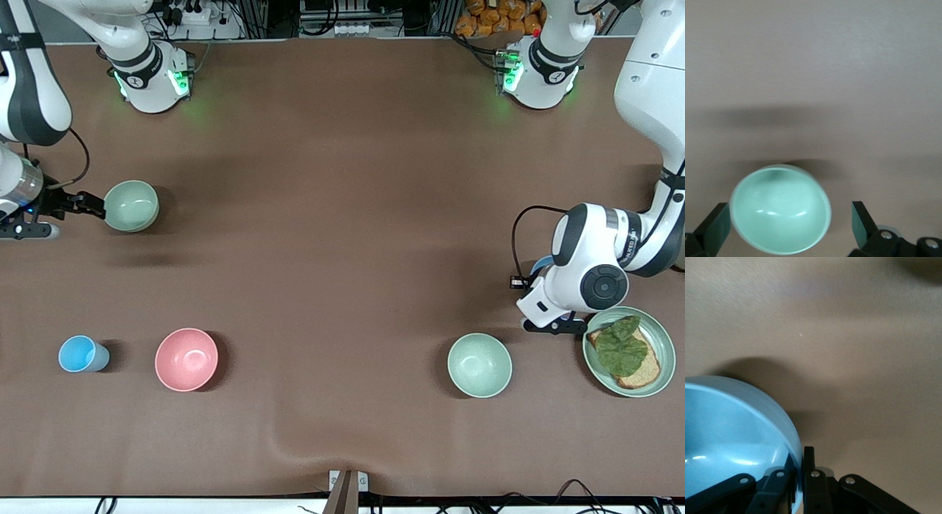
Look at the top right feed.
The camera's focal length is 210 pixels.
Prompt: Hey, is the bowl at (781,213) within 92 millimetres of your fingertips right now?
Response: nope

